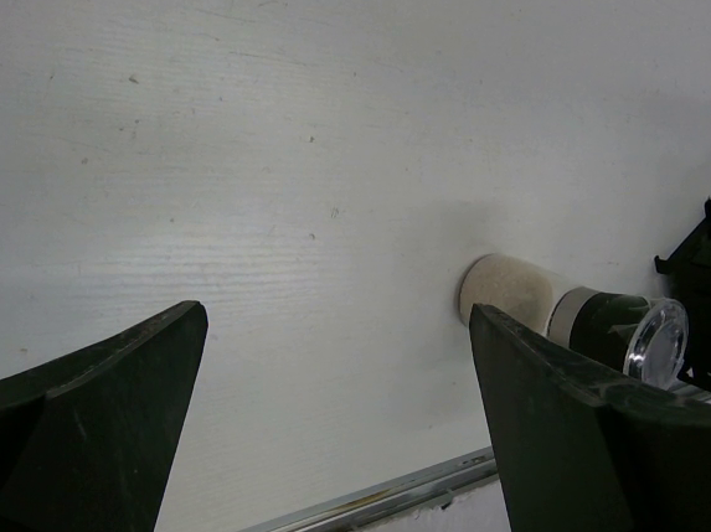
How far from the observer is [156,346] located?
0.373 feet

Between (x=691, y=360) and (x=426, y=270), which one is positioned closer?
(x=426, y=270)

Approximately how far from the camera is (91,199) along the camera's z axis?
0.732ft

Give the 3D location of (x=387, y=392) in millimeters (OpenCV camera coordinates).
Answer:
(23, 89, 346)

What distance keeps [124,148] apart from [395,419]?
0.252 m

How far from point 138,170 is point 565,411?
21.4cm

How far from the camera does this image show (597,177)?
416 millimetres

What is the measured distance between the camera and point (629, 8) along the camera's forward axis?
38.9cm

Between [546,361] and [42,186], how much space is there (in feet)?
0.714

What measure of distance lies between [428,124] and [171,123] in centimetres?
15.9

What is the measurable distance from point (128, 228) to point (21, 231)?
4.4 centimetres

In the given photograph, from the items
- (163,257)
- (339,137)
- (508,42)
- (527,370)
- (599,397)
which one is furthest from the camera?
(508,42)

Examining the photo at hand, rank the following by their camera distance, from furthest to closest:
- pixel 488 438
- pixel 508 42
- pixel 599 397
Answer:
pixel 488 438 → pixel 508 42 → pixel 599 397

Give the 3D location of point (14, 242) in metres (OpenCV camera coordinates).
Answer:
(-0.150, -0.010, 0.211)

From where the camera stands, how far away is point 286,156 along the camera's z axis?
0.268 metres

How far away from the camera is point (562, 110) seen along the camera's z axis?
0.375 metres

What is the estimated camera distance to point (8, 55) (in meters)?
0.196

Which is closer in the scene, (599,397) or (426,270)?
(599,397)

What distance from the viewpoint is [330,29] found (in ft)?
0.866

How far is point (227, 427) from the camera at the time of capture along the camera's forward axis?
287 mm

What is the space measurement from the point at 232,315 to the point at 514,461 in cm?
19.3

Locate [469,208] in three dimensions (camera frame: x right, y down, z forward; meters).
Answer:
(0.081, -0.041, 0.347)
